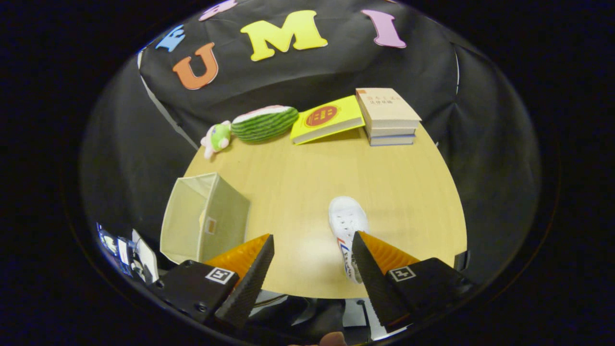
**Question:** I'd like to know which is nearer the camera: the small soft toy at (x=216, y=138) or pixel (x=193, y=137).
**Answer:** The small soft toy at (x=216, y=138)

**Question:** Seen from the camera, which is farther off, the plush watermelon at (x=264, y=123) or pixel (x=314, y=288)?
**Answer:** The plush watermelon at (x=264, y=123)

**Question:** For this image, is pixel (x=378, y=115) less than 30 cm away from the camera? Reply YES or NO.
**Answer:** NO

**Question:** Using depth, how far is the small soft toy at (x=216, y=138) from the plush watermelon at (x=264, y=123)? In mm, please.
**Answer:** Approx. 260 mm

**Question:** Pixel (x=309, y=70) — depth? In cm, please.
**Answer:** Approx. 53.8 cm

